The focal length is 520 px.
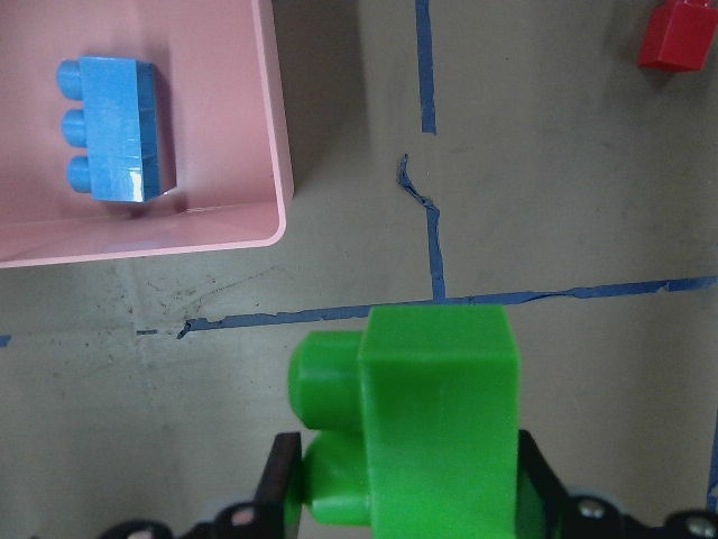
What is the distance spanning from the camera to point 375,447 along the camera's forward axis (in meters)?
0.129

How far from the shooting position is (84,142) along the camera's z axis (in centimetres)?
36.2

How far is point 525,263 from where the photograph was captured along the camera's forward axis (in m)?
0.412

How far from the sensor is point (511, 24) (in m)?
0.365

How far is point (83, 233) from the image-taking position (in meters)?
0.367

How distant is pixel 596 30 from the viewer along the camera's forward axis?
0.365m

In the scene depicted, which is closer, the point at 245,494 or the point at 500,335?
the point at 500,335

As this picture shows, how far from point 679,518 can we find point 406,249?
0.315 m

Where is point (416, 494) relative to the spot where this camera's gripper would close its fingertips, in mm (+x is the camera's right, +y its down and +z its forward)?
(2, -1, -29)

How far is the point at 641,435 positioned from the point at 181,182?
0.438 meters

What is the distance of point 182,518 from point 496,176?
1.353 ft

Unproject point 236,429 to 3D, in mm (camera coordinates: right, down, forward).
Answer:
(-109, 140, 457)

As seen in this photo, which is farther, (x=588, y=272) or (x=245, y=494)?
(x=245, y=494)

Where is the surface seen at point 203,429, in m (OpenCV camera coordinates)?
(-0.138, 0.140, 0.457)

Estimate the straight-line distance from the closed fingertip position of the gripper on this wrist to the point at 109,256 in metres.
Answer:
0.226

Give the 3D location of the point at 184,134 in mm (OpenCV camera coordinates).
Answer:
(-130, -100, 385)

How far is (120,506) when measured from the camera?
480 millimetres

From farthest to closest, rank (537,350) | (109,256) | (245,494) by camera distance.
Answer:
(245,494) > (537,350) > (109,256)

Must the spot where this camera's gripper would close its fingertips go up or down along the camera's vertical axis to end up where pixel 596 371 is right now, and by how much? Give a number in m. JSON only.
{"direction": "down", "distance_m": 0.027}

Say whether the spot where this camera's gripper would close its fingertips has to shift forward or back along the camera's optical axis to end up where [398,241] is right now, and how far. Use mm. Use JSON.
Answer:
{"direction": "forward", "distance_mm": 248}

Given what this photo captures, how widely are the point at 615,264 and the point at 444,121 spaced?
176mm

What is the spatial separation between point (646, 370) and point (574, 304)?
0.088 meters

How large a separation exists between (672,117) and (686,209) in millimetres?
71

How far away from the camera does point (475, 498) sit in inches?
5.12

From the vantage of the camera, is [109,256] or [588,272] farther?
[588,272]

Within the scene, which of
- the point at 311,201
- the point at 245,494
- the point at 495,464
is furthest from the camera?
the point at 245,494

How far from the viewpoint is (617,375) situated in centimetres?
43.7
